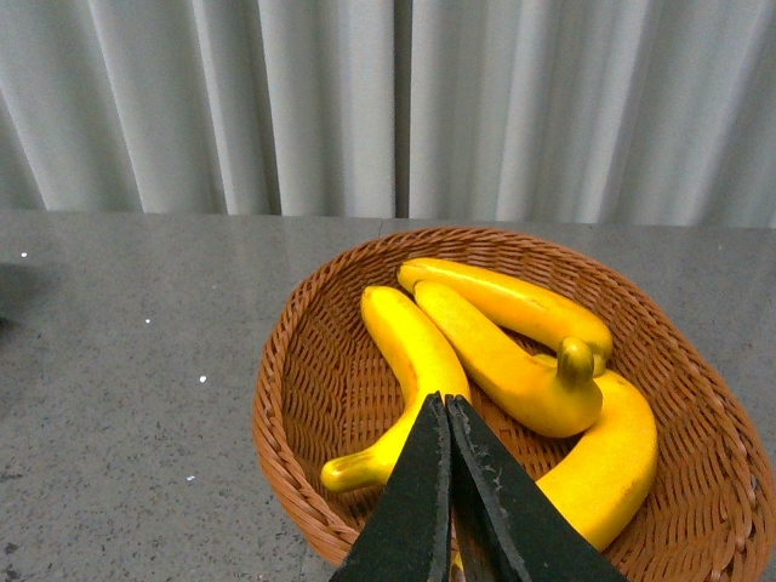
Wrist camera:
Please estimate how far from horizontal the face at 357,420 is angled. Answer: approximately 2 degrees
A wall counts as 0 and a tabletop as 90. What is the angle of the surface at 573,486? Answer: approximately 84 degrees
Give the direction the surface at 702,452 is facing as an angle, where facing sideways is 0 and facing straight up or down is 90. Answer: approximately 24 degrees
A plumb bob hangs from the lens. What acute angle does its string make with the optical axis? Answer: approximately 60 degrees
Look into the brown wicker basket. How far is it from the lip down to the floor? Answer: approximately 6 centimetres
